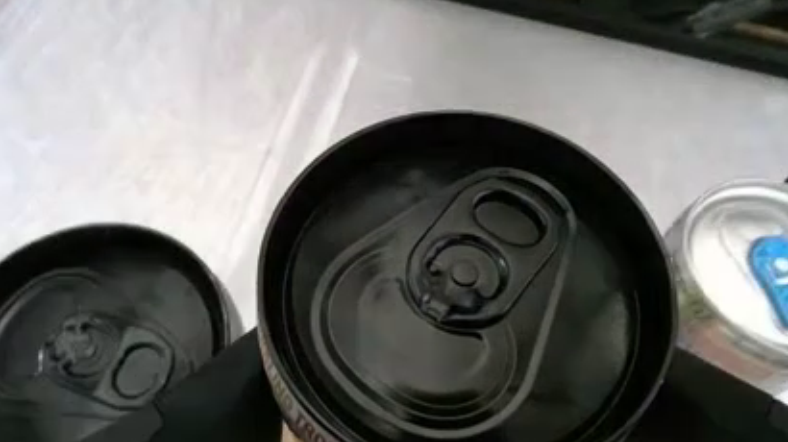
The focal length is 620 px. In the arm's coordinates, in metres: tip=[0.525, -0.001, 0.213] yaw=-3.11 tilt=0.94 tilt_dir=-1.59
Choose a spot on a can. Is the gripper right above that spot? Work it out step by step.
Can: pixel (466, 321)
Spot straight below the gripper: (427, 349)
Offset right in the picture: about 0.001 m
Offset up in the picture: about -0.009 m, ignoring height (the point only appears above the landing spot because of the viewpoint)
Picture right, in the arm's axes = (cos(yaw), sin(yaw)) = (cos(-3.11), sin(-3.11)) = (-1.000, -0.032)
Picture up, in the arm's axes = (-sin(yaw), cos(yaw)) = (0.032, -1.000)
Move = offset right * picture right + offset up * picture up = 0.001 * (-1.000, -0.032) + (-0.009) * (0.032, -1.000) = (-0.001, 0.009) m
New position = tip + move = (0.525, -0.001) + (-0.001, 0.009) = (0.524, 0.008) m
Length of the move = sqrt((-0.001)^2 + 0.009^2) = 0.009 m
Lined up (within 0.02 m)? 0.009 < 0.02, so yes
